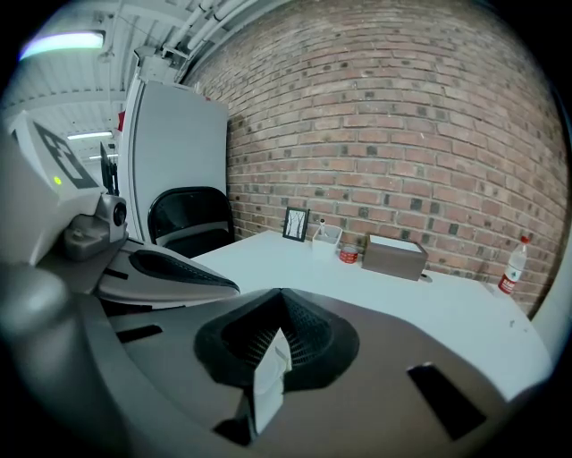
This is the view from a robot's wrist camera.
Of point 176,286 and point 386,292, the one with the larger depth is point 386,292.
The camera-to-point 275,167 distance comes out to 24.9 inches.
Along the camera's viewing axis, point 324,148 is 19.3 inches out.
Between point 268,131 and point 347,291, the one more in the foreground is point 347,291.
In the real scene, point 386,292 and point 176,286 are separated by 16.8 inches, point to point.
